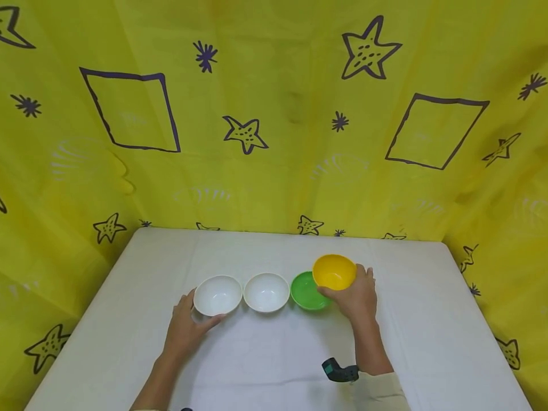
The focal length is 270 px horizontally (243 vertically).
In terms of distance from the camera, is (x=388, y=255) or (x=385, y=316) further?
(x=388, y=255)

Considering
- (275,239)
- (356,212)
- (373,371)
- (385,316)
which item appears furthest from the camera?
(275,239)

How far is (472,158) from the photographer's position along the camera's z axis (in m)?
0.584

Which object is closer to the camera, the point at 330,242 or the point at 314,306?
the point at 314,306

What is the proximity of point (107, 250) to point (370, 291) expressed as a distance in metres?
0.709

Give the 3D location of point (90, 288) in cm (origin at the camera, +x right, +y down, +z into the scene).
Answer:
(-45.2, 22.8, 72.4)

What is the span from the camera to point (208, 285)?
0.673m

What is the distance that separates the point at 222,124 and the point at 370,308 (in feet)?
1.695

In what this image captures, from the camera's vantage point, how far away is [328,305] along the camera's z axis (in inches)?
26.88

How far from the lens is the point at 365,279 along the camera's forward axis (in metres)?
0.562

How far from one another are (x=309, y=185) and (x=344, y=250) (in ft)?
0.897

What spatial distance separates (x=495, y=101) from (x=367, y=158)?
0.267m

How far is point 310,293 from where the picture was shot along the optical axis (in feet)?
2.289

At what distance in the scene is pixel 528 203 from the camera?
549mm

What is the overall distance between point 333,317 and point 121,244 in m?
0.649

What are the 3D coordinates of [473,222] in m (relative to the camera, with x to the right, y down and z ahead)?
(0.589, 0.056, 0.739)

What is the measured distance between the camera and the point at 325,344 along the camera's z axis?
619 mm

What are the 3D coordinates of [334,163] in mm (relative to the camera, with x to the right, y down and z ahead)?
(147, -114, 641)

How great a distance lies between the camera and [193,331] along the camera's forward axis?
572mm

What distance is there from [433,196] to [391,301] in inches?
13.03

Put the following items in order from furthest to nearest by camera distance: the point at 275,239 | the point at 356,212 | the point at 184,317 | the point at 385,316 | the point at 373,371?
the point at 275,239, the point at 356,212, the point at 385,316, the point at 184,317, the point at 373,371

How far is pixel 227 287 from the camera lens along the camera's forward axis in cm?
66.4

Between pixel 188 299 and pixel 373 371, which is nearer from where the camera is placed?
pixel 373 371
